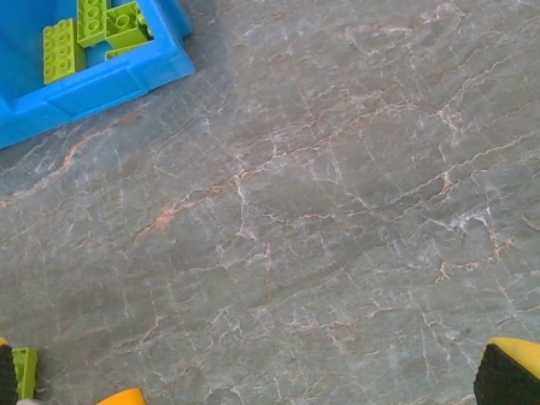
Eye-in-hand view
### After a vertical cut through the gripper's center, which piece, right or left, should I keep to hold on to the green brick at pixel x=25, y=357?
left

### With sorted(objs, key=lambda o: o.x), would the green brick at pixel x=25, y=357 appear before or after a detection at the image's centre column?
before

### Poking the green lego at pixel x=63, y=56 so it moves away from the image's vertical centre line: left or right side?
right

